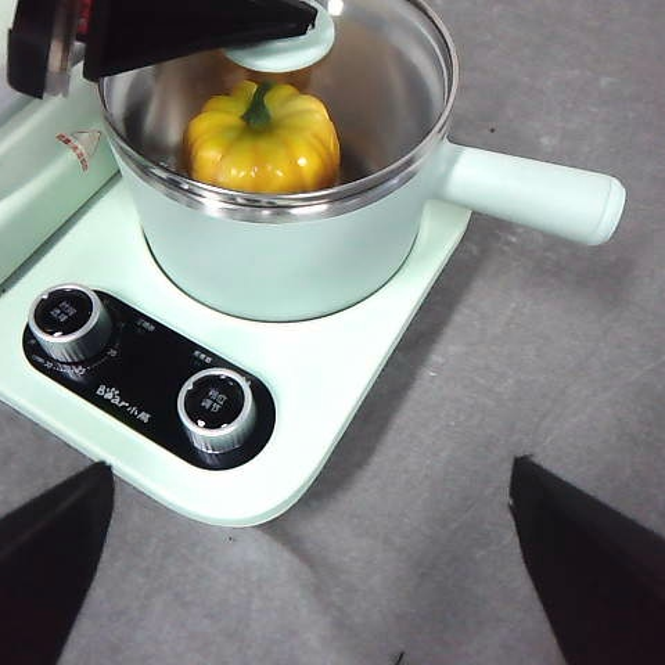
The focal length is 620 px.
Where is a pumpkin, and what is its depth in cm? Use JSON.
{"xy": [261, 136], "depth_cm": 30.9}
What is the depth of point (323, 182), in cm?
31.8
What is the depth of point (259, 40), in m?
0.25
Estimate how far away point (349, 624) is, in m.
0.30
